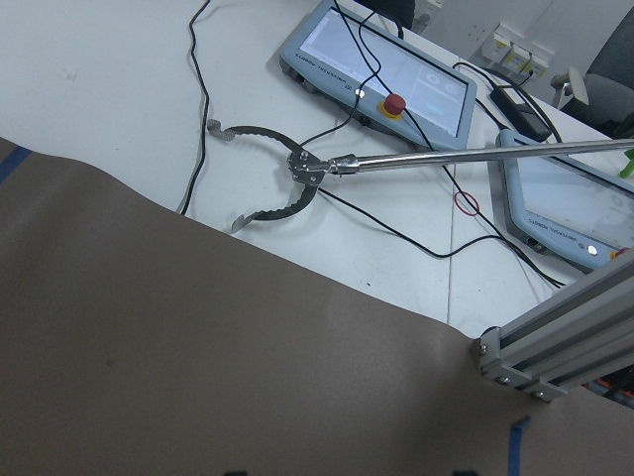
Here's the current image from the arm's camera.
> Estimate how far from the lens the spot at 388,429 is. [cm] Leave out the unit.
30.5
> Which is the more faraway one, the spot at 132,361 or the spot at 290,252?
spot at 290,252
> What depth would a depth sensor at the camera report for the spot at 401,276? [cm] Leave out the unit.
53.1
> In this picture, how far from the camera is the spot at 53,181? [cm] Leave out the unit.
31.1
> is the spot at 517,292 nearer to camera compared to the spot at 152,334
No.
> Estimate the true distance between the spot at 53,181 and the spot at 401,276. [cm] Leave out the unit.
36.1
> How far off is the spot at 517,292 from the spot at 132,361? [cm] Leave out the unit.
48.6
